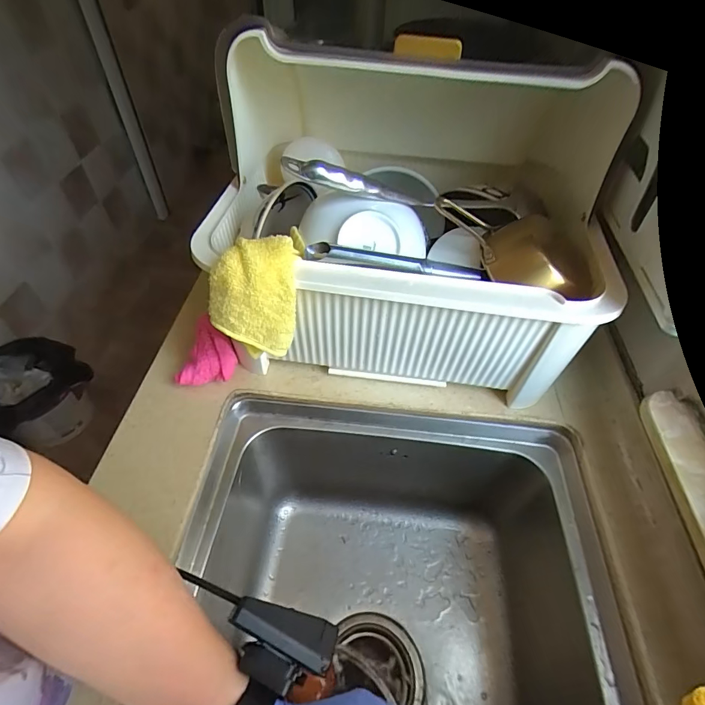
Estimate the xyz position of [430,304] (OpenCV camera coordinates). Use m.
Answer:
(0.071, -0.044, 0.369)

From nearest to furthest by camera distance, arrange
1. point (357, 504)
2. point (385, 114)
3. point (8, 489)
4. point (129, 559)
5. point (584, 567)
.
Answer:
point (8, 489), point (129, 559), point (584, 567), point (385, 114), point (357, 504)

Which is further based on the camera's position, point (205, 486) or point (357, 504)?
point (357, 504)

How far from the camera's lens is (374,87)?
1.310ft

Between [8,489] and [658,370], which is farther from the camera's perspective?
[658,370]

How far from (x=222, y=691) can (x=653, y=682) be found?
344 millimetres

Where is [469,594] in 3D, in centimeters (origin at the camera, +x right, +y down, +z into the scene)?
(16.6, 34.2, 57.0)

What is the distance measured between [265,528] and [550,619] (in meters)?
0.406

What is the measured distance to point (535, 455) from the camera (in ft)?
1.622

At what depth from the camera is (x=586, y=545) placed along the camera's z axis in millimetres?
423

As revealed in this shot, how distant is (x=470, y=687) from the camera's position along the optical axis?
0.508 m

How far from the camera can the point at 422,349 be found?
0.444 meters

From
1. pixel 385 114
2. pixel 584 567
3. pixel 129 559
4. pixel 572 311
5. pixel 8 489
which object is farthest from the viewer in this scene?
pixel 385 114

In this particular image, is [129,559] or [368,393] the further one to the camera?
[368,393]

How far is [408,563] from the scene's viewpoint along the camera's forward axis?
23.42 inches

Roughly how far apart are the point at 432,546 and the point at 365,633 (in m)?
0.151

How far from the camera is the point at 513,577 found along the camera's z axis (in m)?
0.568

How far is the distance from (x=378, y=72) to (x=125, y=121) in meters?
2.229

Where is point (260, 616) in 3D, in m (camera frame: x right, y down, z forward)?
(-0.058, 0.167, 0.255)

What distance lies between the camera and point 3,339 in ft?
4.206

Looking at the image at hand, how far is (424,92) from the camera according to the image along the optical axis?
1.393 ft

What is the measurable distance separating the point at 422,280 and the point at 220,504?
1.063 ft

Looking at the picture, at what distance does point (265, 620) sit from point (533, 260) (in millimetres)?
387
